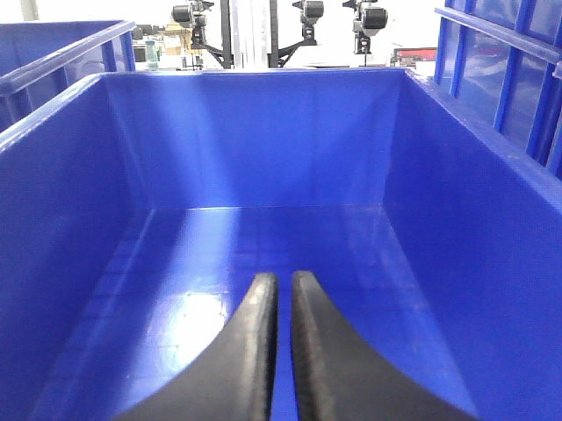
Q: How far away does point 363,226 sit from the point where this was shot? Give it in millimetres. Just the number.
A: 504
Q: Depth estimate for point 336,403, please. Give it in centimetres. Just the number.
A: 6.1
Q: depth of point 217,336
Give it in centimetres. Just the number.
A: 8.5
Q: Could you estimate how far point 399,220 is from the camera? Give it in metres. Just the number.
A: 0.473
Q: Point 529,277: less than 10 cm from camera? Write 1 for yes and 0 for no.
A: 0
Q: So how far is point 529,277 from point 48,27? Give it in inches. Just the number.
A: 36.7
